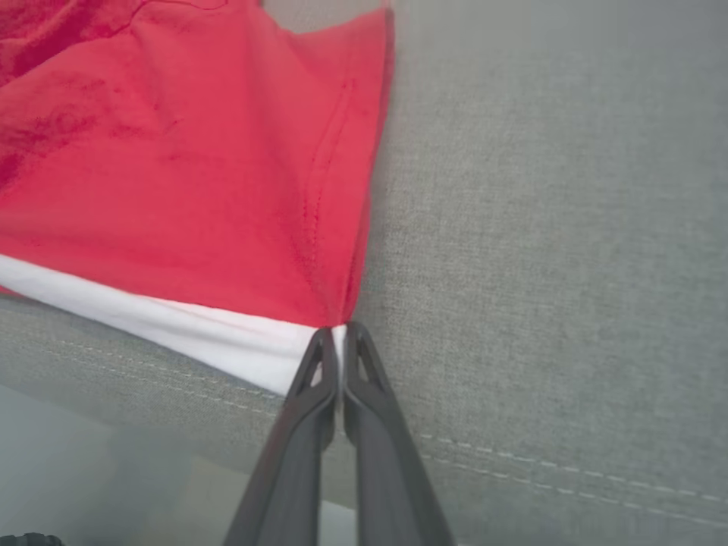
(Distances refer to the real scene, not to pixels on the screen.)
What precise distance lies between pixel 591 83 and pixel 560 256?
72 millimetres

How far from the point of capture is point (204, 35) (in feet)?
0.657

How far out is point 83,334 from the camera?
0.150 meters

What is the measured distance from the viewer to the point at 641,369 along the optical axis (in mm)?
114

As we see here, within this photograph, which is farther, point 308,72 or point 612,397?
point 308,72

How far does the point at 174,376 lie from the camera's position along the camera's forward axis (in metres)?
0.133

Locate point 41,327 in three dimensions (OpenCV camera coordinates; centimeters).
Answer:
(-14.6, 2.4, 15.5)

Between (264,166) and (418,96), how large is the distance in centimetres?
7.0

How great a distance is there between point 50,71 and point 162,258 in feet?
0.489

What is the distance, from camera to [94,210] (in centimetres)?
16.4

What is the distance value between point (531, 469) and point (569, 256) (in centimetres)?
6.9

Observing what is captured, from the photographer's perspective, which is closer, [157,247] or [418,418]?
[418,418]

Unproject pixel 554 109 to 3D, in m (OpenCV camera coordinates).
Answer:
(0.070, -0.060, 0.147)

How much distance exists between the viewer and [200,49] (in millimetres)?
196

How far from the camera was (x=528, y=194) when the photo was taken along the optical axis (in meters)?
0.137

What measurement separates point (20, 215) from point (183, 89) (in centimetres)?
9.9

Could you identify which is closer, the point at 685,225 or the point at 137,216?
the point at 685,225

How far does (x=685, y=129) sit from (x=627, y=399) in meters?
0.095

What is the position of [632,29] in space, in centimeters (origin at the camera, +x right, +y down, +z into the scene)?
(10.5, -9.5, 15.7)

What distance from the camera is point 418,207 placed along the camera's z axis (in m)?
0.143

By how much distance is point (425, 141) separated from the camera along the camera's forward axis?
0.153 meters
